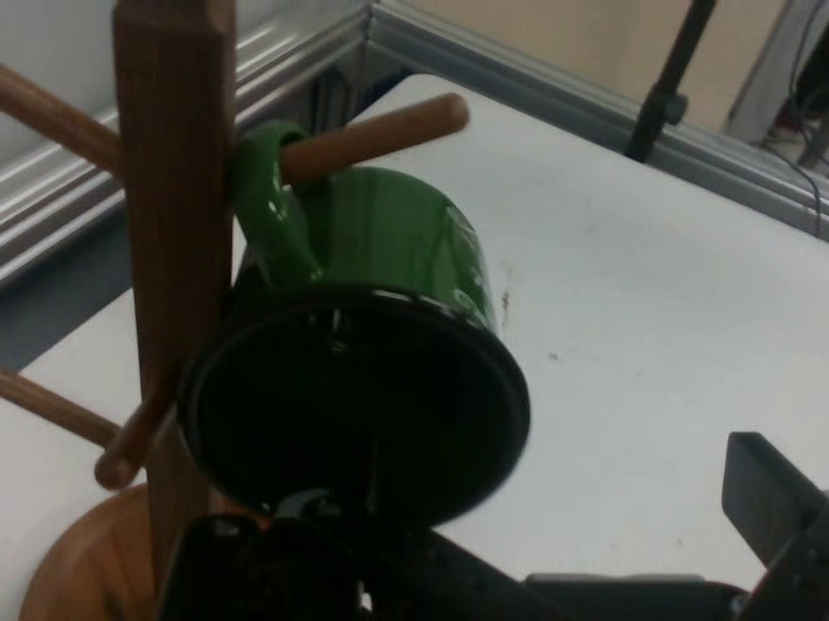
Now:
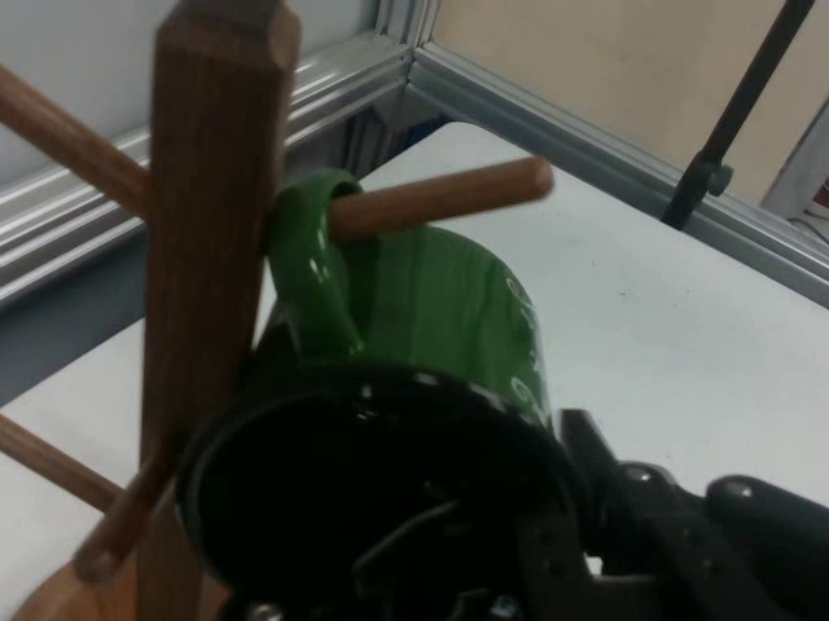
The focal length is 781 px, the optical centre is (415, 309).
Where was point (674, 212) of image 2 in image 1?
[635, 145]
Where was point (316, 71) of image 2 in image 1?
[276, 35]
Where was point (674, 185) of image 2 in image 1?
[634, 118]
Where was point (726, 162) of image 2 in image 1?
[680, 91]
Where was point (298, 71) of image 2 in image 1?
[257, 36]
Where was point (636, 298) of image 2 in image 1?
[602, 229]
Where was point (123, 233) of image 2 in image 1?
[104, 211]
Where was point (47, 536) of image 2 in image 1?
[69, 490]
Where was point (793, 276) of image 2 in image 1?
[754, 197]
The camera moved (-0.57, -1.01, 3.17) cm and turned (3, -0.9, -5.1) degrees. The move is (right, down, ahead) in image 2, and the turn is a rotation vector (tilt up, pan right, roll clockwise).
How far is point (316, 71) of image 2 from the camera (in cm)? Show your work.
In image 1: (276, 35)
Lens distortion: small
Corrected for the turn = (276, 35) rotated by (-3, 0.9, 5.1) degrees = (313, 70)
Shift in x = 313 - 316 = -3 px, too small to triangulate
Estimated depth ≈ 90.6 cm
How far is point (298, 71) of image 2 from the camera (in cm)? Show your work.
In image 1: (257, 36)
Lens distortion: small
Corrected for the turn = (257, 36) rotated by (-3, 0.9, 5.1) degrees = (295, 70)
Shift in x = 295 - 298 = -3 px, too small to triangulate
Estimated depth ≈ 88.3 cm
